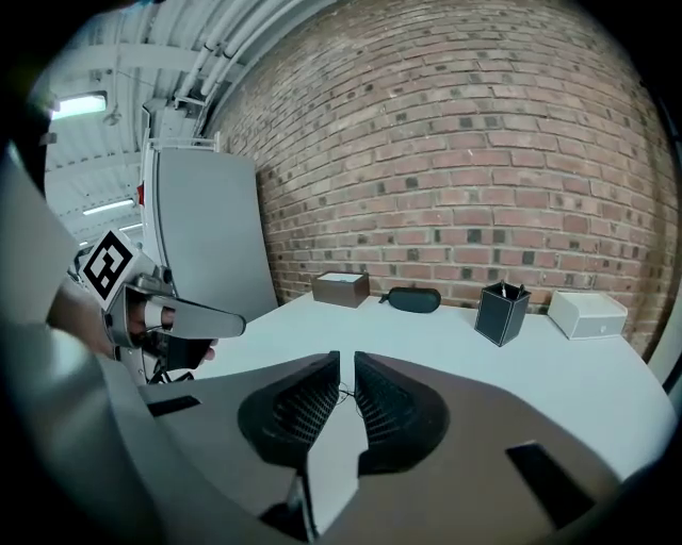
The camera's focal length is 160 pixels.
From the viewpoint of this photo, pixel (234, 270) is 701 mm away.
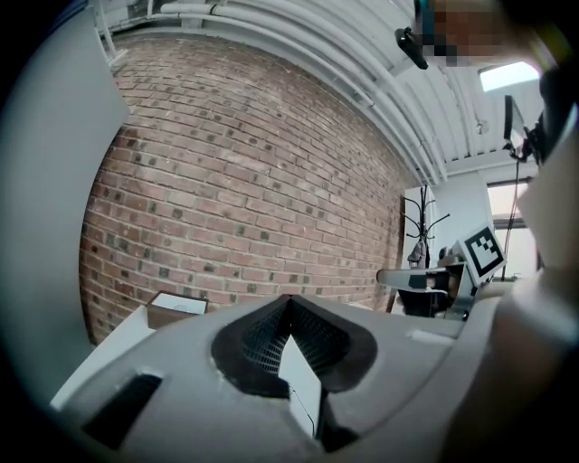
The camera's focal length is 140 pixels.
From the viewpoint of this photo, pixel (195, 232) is 463 mm away.
